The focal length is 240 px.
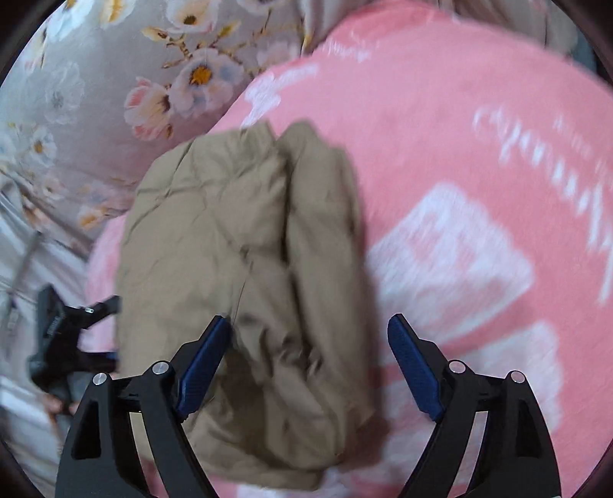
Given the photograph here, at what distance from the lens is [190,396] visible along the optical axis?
6.3 cm

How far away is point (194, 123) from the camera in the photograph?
59.2 centimetres

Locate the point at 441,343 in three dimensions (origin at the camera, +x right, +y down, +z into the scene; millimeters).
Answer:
(71, 46, 105)

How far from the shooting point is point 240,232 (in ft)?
0.482

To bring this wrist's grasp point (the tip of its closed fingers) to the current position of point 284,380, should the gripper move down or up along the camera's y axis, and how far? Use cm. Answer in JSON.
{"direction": "down", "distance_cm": 2.5}

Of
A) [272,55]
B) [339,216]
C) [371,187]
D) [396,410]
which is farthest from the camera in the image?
[272,55]

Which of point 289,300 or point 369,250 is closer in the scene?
point 289,300

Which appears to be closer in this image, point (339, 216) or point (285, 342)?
point (285, 342)

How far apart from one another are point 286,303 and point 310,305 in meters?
0.012

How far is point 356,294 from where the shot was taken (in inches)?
4.85

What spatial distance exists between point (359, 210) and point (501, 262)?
4.19 inches

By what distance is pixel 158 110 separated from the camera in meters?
0.484

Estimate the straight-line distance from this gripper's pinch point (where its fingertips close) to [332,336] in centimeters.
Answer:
2.1

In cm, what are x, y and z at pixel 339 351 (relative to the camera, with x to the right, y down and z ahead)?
(1.6, 4.6, 10.8)

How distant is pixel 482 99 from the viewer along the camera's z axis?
146 millimetres

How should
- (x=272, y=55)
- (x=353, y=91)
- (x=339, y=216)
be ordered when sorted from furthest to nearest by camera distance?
(x=272, y=55) > (x=353, y=91) > (x=339, y=216)

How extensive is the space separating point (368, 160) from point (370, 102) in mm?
110

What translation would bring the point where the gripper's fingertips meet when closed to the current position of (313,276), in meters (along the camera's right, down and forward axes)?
(0.002, -0.026, 0.000)

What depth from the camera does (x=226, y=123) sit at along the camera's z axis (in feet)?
1.719

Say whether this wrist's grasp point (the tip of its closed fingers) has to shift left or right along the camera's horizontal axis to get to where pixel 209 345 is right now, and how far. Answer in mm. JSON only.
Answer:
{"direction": "left", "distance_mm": 42}

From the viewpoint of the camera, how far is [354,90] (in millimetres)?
267

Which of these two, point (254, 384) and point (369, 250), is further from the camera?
point (369, 250)

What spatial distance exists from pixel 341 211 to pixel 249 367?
0.106 meters

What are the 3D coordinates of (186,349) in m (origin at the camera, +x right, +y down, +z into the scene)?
(-0.049, 0.037, 0.082)

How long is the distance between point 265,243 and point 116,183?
0.883m

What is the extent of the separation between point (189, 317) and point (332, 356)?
0.281 feet

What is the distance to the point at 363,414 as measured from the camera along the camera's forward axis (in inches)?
3.75
